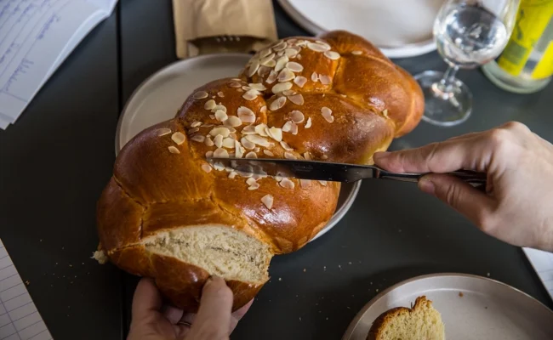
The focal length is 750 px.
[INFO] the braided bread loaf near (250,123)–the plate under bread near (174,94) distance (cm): 15
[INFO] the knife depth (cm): 56
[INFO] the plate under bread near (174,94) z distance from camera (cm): 69
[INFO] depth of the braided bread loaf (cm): 57
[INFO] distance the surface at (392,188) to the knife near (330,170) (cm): 14
